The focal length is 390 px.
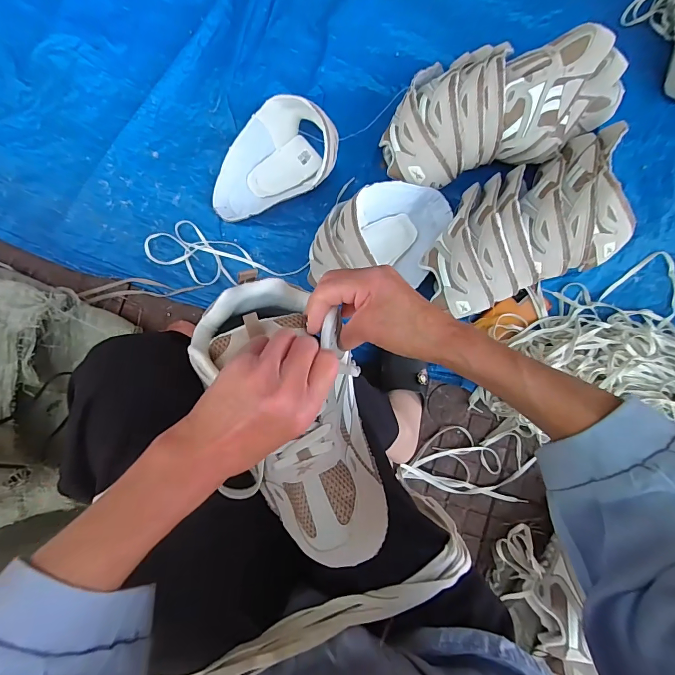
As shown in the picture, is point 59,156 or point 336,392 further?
point 59,156

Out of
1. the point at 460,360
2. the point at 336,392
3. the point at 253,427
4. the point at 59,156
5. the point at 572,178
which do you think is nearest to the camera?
the point at 253,427

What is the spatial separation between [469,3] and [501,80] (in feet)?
1.081

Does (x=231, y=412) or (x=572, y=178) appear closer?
(x=231, y=412)

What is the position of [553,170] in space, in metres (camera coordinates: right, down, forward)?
(0.356, -0.275, 0.638)

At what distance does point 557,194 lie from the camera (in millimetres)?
572

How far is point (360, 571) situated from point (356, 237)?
429 mm

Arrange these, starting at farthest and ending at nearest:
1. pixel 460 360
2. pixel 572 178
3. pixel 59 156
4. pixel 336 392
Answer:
pixel 59 156, pixel 572 178, pixel 336 392, pixel 460 360

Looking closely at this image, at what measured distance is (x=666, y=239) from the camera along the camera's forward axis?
711mm

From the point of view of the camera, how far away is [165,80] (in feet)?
2.405

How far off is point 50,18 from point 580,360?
1151mm

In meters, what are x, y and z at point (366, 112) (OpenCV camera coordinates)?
(0.056, -0.438, 0.752)

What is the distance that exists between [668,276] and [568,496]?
65.0 centimetres

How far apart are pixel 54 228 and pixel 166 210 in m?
0.195

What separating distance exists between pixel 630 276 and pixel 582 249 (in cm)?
19.6

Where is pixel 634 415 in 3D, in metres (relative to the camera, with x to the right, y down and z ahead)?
(0.187, 0.049, 0.244)

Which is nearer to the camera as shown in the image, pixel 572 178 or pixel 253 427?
pixel 253 427

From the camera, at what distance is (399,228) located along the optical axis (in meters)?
0.682

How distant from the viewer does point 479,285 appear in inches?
23.46

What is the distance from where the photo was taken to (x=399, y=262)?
676mm

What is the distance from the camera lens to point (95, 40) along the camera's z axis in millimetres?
731

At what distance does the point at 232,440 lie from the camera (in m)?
0.236

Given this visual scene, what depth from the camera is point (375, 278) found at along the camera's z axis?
277 millimetres
